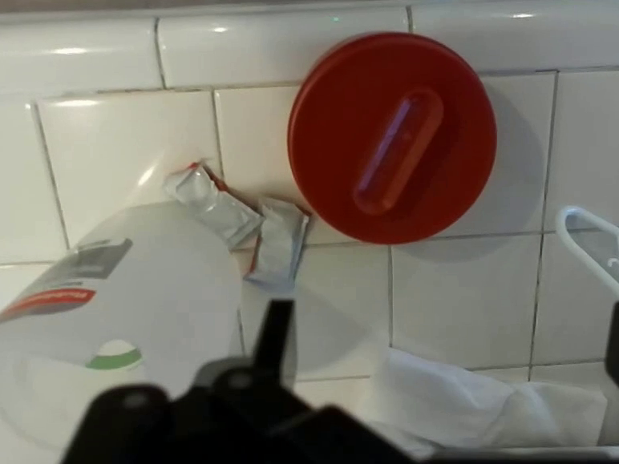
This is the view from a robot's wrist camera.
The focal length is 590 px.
<question>What's the additional depth of the surface at (511,73) compared with the lid near (393,138)? In cm, please. Return JSON.</question>
<answer>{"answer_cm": 5.3}</answer>
<question>is the surface at (604,136) more distant from the lens than the surface at (321,385)
Return JSON.</question>
<answer>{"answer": false}</answer>
<question>what is distance between the surface at (321,385) and the lid near (393,138)
In cm, please. Return JSON.</question>
<answer>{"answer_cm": 22.1}</answer>
<question>Which has the larger depth value, the surface at (113,0) or the surface at (18,199)? Return JSON.</question>
<answer>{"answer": "surface at (113,0)"}</answer>
<question>Checking: how far is the surface at (481,369) from my camera right now? In cm, please. Return JSON.</question>
<answer>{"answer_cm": 45.1}</answer>
<question>Depth estimate for the surface at (493,414), please. In cm, please. Return JSON.</question>
<answer>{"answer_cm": 44.9}</answer>
<question>How far would I have to move to get from the surface at (493,414) to the surface at (481,369) in a straight line? In cm, please. Return JSON.</question>
<answer>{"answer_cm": 3.7}</answer>
